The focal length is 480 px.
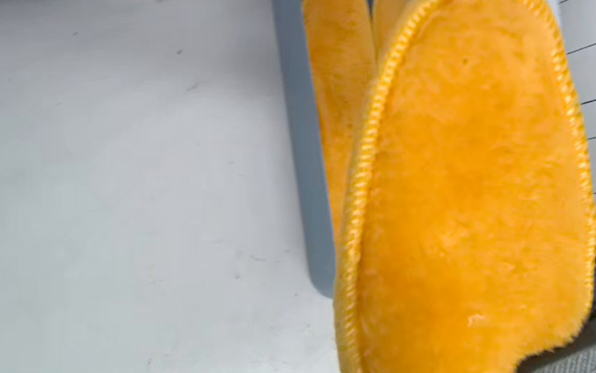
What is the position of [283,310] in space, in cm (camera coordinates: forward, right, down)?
(34.1, -0.7, 8.3)

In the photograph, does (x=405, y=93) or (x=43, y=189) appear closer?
(x=405, y=93)

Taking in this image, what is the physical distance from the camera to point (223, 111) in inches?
13.13

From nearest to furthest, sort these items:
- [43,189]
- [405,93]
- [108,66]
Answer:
[405,93], [43,189], [108,66]

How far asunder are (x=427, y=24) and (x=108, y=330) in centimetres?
24.3

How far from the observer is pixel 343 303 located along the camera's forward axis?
98mm

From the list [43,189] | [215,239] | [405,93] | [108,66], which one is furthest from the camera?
[215,239]

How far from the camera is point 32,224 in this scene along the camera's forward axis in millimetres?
262

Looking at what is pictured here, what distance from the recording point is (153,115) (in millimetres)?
306

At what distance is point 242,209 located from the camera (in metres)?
0.333

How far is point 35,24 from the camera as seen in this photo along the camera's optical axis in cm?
27.6

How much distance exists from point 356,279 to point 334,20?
0.311 m

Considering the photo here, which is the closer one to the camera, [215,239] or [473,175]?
[473,175]

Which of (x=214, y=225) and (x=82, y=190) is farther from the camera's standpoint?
(x=214, y=225)

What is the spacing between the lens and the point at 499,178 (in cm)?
10.7

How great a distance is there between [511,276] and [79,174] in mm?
238

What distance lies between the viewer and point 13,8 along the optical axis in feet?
0.889

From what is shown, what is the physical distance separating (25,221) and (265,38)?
0.194 meters

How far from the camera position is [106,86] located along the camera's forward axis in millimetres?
292

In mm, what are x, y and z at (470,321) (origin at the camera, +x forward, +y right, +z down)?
(112, 43, 31)

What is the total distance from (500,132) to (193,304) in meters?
0.241

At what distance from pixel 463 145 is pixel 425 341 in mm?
43

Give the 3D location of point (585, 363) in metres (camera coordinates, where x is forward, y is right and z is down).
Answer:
(0.113, 0.074, 0.042)
